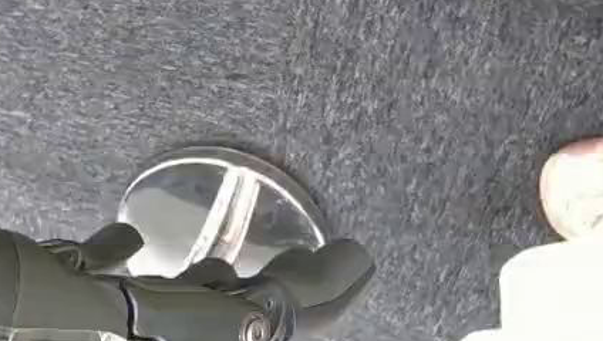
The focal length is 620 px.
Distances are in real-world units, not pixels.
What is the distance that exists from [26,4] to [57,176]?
290mm

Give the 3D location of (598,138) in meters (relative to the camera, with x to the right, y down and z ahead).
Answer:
(0.331, -0.039, 0.754)

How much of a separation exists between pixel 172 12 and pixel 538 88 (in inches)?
17.54

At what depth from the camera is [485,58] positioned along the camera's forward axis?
0.732 m

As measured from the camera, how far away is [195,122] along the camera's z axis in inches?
33.44

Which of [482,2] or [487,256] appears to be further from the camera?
[487,256]

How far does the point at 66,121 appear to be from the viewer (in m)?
0.889

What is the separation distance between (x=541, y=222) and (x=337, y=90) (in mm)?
306

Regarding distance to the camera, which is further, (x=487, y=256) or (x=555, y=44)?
(x=487, y=256)

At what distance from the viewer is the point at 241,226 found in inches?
34.91

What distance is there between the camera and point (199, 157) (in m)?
0.849

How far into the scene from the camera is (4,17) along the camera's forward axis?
2.653 feet

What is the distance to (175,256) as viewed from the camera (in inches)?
36.63

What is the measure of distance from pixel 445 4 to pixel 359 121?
7.11 inches

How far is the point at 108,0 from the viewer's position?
0.768m

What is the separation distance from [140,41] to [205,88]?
4.27 inches

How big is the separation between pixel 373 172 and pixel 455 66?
181mm

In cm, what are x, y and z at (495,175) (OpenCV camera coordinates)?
(23.6, 0.4, 81.2)

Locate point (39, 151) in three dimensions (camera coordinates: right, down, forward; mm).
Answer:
(-417, -29, 931)

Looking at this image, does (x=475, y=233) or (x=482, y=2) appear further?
(x=475, y=233)

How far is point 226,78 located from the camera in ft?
2.633
